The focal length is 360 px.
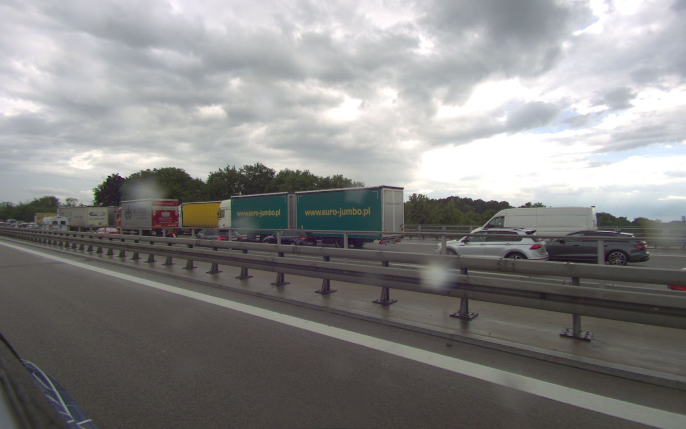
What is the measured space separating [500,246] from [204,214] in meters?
36.2

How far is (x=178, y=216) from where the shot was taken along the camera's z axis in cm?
3557

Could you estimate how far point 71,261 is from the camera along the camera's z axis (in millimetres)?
13095

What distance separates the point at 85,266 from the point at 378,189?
15.1 m

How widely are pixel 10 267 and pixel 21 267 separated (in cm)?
66

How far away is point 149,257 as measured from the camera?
42.8 ft

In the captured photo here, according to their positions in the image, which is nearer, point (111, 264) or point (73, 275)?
point (73, 275)

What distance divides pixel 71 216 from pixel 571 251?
62.0m

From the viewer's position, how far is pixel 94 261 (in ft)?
42.9

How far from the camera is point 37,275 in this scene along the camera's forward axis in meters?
9.81

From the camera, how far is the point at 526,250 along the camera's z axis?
43.7 feet

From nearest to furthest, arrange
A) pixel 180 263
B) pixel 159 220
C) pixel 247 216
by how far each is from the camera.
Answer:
pixel 180 263 → pixel 247 216 → pixel 159 220

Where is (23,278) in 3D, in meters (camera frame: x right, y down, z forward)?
(-8.28, 1.67, 9.39)

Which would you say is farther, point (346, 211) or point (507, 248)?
point (346, 211)

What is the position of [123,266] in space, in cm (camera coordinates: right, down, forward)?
(-675, 165, 1124)

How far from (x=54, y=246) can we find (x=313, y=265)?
17.6 m

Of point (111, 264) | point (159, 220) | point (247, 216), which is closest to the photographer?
point (111, 264)

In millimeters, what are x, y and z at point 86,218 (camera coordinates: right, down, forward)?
(-33943, 639, 48221)

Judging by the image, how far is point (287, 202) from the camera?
27250 millimetres

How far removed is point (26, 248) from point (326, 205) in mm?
17336

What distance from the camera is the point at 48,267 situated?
38.1 ft

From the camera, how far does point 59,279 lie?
9163 millimetres

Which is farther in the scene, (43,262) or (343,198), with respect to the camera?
(343,198)
